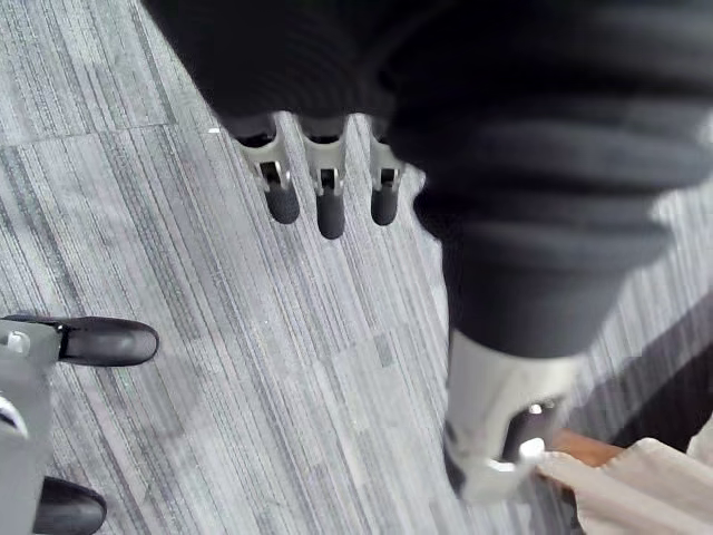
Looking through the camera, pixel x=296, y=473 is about 23.8 in away.
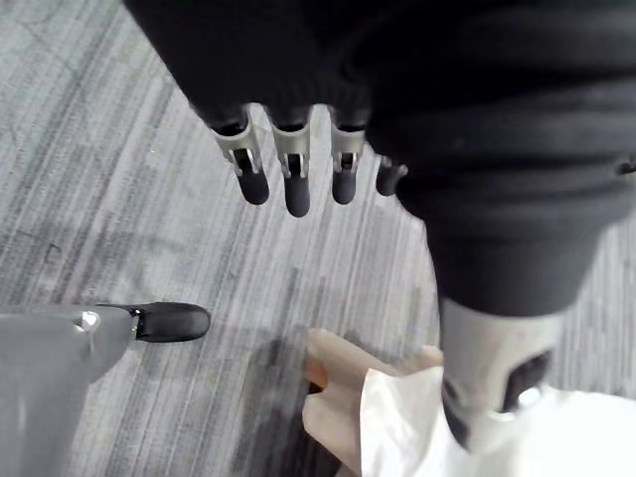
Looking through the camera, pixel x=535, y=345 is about 2.5 in away.
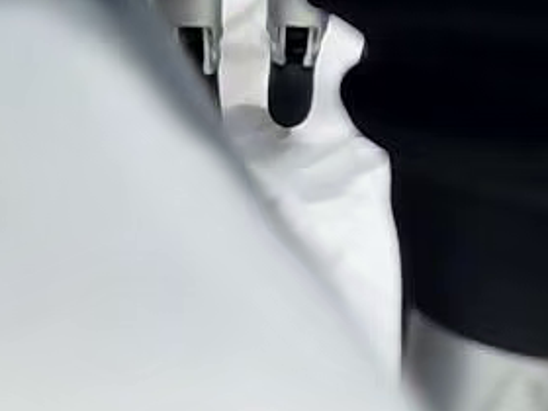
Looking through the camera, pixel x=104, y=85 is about 3.6 in away.
